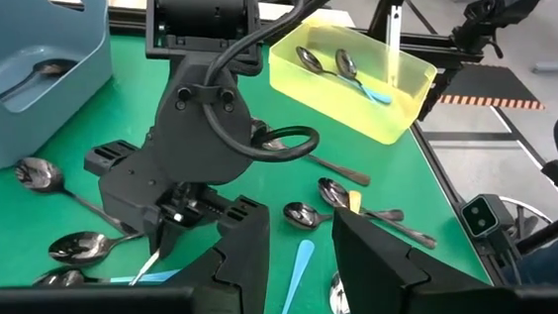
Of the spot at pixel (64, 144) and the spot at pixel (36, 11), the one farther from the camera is the spot at pixel (36, 11).
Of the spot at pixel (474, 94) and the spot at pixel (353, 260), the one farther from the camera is the spot at pixel (474, 94).
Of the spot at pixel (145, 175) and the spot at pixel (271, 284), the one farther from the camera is the spot at pixel (271, 284).
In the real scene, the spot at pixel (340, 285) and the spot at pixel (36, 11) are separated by 57.2 cm, point to point.
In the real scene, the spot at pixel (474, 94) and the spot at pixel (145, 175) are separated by 235.8 cm, point to point.
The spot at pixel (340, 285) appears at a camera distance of 34.7 cm.
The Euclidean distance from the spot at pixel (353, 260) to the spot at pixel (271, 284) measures 27.7 cm.
